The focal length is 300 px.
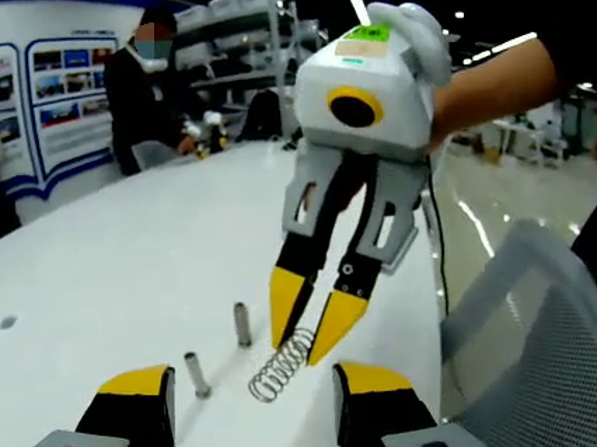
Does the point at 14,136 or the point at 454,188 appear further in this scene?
the point at 454,188

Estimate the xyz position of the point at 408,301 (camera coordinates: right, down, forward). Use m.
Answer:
(0.152, 0.104, 0.375)

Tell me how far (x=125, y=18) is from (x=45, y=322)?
9.741ft

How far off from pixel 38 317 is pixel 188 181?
765mm

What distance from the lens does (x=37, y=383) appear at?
21.0 cm

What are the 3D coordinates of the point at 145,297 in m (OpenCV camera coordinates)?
(-0.226, 0.112, 0.390)

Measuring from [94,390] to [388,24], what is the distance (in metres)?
0.405

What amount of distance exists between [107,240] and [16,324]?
0.317 meters

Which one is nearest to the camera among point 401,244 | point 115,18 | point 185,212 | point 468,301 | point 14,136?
point 401,244

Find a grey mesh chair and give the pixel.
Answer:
(548, 376)

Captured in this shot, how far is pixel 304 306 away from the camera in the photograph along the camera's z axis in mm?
175

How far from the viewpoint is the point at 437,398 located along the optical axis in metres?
0.234

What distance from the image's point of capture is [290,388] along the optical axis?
26.0 cm

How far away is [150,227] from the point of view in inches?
24.96

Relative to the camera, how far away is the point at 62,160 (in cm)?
170.8

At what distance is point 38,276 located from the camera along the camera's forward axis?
16.75 inches

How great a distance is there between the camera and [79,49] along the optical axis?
1.616 m
